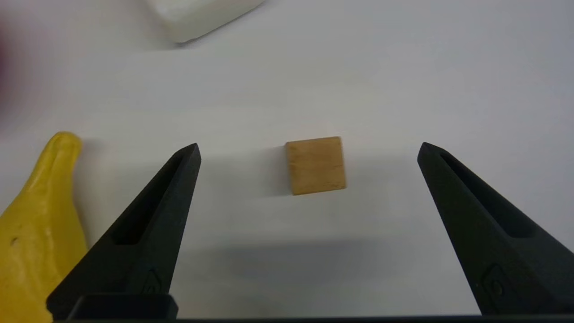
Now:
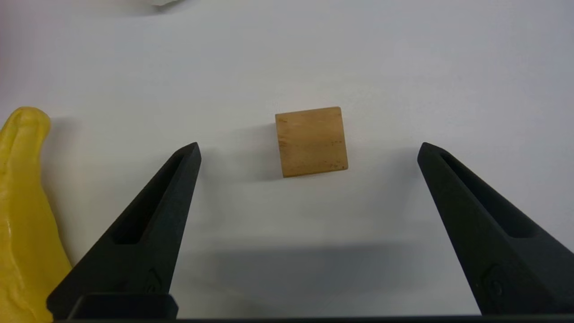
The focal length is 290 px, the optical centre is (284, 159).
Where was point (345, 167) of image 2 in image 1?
[344, 186]
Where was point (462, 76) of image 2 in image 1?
[440, 109]
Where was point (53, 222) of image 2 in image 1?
[84, 234]
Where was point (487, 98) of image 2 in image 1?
[460, 127]
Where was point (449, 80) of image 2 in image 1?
[429, 112]
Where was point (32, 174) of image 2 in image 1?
[68, 192]
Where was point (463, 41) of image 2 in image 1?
[441, 79]
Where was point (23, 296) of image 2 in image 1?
hidden
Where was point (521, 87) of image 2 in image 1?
[487, 118]
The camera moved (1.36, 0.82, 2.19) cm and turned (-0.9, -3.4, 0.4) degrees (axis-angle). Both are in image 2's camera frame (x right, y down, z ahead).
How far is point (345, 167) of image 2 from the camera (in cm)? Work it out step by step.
Same point in image 1: (344, 186)
Lens distortion: small
With the camera's turn undone = (344, 186) rotated by (0.9, 3.4, -0.4) degrees = (362, 181)
Parallax in x = 362 − 345 = 17 px
Pixels from centre = 362 − 284 = 78 px
Depth = (focal length × move right − pixels from centre × move ahead) ÷ parallax = (290 × 1.36 − 78 × 2.19) ÷ 17 = (394.4 − 170.82) ÷ 17 = 223.58 ÷ 17 = 13.2 cm
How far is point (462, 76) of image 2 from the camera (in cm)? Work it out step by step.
Same point in image 1: (440, 109)
Lens distortion: small
With the camera's turn undone = (440, 109) rotated by (0.9, 3.4, -0.4) degrees = (463, 101)
Parallax in y = 101 − 76 = 25 px
Pixels from centre = 101 − 159 = -58 px
Depth = (focal length × move down − pixels from centre × move ahead) ÷ parallax = (290 × 0.82 − (-58) × 2.19) ÷ 25 = (237.8 − (-127.02)) ÷ 25 = 364.82 ÷ 25 = 14.6 cm
